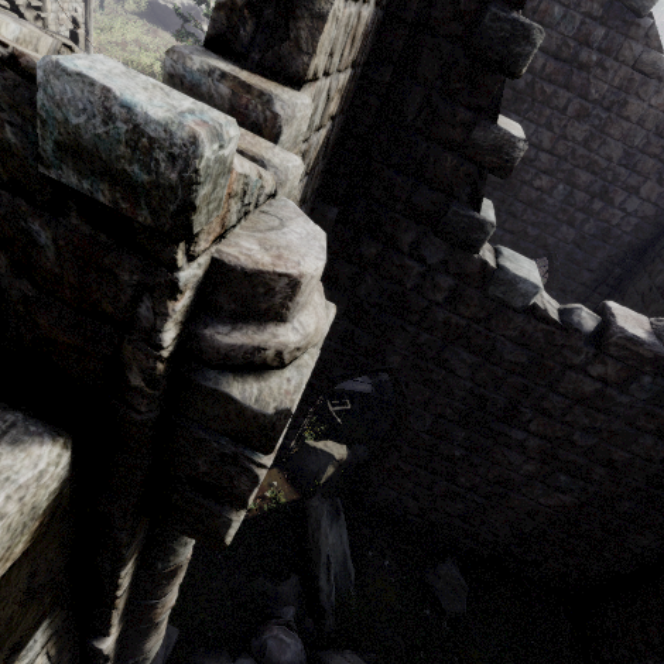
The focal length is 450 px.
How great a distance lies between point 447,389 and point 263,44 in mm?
6018

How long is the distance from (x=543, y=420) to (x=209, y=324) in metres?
7.34

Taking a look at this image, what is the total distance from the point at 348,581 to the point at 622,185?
13.3 m

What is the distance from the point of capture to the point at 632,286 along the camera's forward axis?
14574 millimetres

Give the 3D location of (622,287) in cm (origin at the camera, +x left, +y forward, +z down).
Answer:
(-898, 1503, -127)

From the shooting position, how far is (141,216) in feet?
4.12

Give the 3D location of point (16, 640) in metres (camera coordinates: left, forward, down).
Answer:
(1.72, 2.19, 1.69)

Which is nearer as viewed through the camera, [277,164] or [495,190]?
[277,164]

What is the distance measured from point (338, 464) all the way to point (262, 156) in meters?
8.80

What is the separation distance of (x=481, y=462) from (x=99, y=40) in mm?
28000

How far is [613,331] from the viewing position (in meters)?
6.64

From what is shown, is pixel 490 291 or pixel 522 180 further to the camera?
pixel 522 180

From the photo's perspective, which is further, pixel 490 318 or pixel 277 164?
pixel 490 318

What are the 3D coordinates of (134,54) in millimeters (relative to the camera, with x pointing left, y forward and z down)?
(10621, 25003, -14633)

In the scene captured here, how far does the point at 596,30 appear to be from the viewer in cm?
1259

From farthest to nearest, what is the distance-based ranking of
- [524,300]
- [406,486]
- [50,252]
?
[406,486] > [524,300] > [50,252]

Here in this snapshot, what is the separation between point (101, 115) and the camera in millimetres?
1143

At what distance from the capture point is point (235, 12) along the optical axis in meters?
2.88

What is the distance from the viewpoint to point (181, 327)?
1629 millimetres

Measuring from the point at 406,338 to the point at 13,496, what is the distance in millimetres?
6455

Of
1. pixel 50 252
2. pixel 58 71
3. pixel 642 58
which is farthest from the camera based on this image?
pixel 642 58

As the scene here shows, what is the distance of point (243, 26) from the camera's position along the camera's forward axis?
290cm

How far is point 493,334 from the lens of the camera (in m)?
7.06
